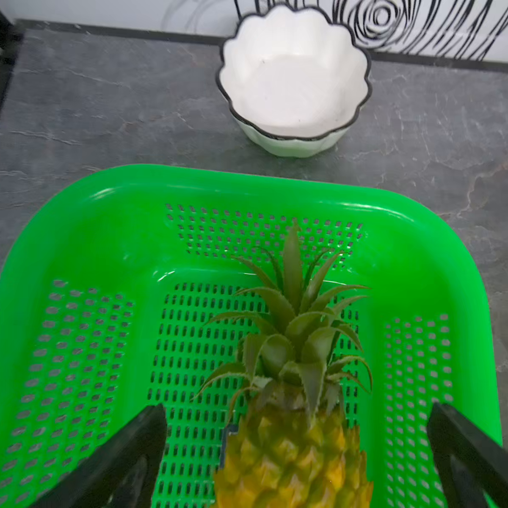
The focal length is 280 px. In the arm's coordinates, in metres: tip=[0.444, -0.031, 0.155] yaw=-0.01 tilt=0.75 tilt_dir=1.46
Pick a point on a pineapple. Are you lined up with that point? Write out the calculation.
Pineapple: pixel (294, 456)
Spot straight below the gripper: (286, 388)
Error right in the image ≈ 0.004 m
Error up in the image ≈ -0.029 m
Image right, in the arm's axes = (cos(yaw), sin(yaw)) = (cos(-0.01), sin(-0.01)) = (1.000, -0.010)
Image up, in the arm's axes = (-sin(yaw), cos(yaw)) = (0.010, 1.000)
Move = error right · image right + error up · image up = 0.004 · (1.000, -0.010) + (-0.029) · (0.010, 1.000) = (0.004, -0.029) m
New position = tip + move = (0.444, -0.031) + (0.004, -0.029) = (0.448, -0.060) m
Distance to move = √(0.004² + (-0.029)²) = 0.029 m
Lined up (within 0.02 m)? 0.029 ≥ 0.02, so no
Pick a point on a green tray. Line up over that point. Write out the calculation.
Green tray: pixel (119, 272)
Spot straight below the gripper: (286, 388)
Error right in the image ≈ -0.118 m
Error up in the image ≈ 0.069 m
Image right, in the arm's axes = (cos(yaw), sin(yaw)) = (cos(-0.01), sin(-0.01)) = (1.000, -0.010)
Image up, in the arm's axes = (-sin(yaw), cos(yaw)) = (0.010, 1.000)
Move = error right · image right + error up · image up = -0.118 · (1.000, -0.010) + 0.069 · (0.010, 1.000) = (-0.117, 0.070) m
New position = tip + move = (0.444, -0.031) + (-0.117, 0.070) = (0.327, 0.039) m
Distance to move = √((-0.117)² + 0.070²) = 0.136 m
Lined up before moving (within 0.02 m)? 0.136 ≥ 0.02, so no
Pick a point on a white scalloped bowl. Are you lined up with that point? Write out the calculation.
White scalloped bowl: pixel (291, 75)
Spot straight below the gripper: (286, 388)
Error right in the image ≈ 0.009 m
Error up in the image ≈ 0.274 m
Image right, in the arm's axes = (cos(yaw), sin(yaw)) = (cos(-0.01), sin(-0.01)) = (1.000, -0.010)
Image up, in the arm's axes = (-sin(yaw), cos(yaw)) = (0.010, 1.000)
Move = error right · image right + error up · image up = 0.009 · (1.000, -0.010) + 0.274 · (0.010, 1.000) = (0.012, 0.274) m
New position = tip + move = (0.444, -0.031) + (0.012, 0.274) = (0.456, 0.243) m
Distance to move = √(0.012² + 0.274²) = 0.274 m
Lined up (within 0.02 m)? 0.274 ≥ 0.02, so no
